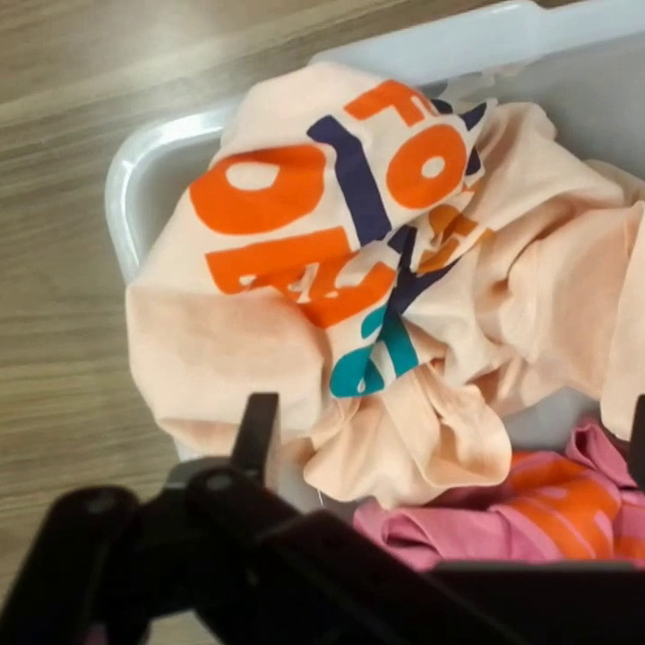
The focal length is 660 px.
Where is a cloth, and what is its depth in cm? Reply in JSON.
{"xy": [408, 271], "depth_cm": 27.1}
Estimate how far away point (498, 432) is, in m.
0.33
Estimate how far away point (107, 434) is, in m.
0.42
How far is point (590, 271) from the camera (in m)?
0.29
